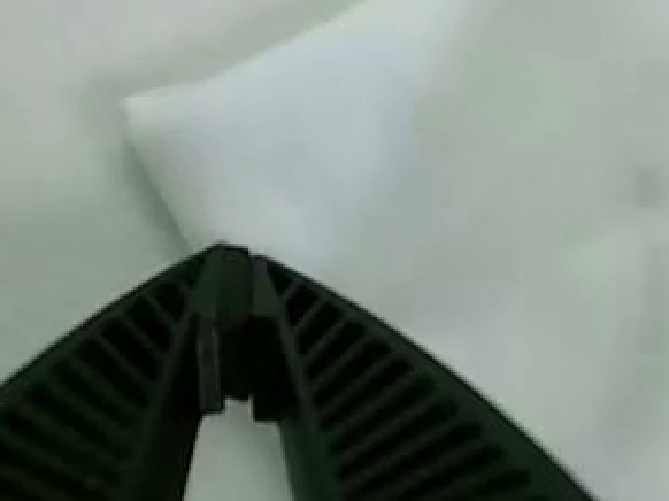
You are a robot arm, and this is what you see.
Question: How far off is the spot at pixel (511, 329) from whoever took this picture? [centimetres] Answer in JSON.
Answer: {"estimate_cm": 14.7}

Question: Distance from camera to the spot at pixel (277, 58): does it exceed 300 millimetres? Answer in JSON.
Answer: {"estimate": false}

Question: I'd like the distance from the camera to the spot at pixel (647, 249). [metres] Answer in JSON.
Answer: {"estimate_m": 0.143}

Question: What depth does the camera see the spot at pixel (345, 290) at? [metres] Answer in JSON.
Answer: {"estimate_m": 0.143}

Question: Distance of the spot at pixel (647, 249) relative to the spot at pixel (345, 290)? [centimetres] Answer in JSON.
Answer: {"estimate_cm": 4.1}

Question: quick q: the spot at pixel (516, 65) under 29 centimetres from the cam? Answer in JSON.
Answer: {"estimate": true}

